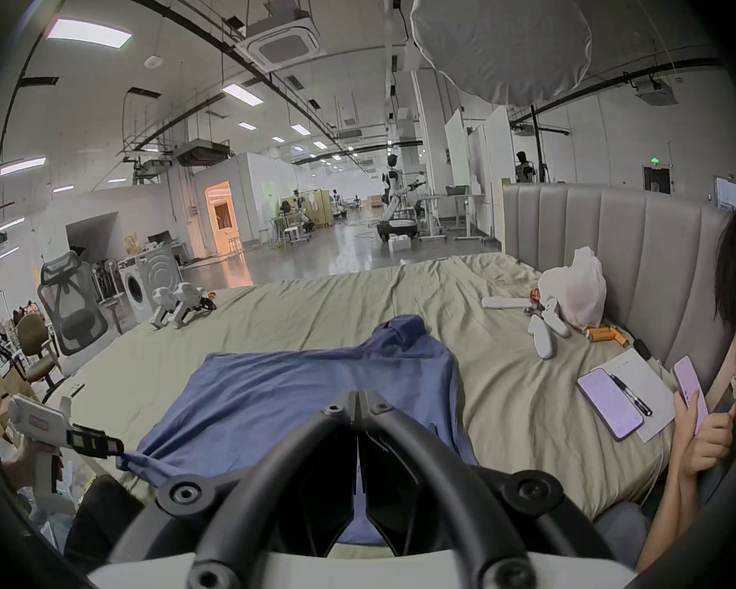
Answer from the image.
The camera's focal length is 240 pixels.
Q1. Estimate how far from the lens pixel (201, 220) is. In feet, please.
A1. 20.9 feet

Q2. How far off is pixel (342, 74) from whoever took this picture, in feet?
A2. 16.7 feet

Q3. So how far away from us is pixel (221, 315) in this picture, in feet?
A3. 3.0 feet

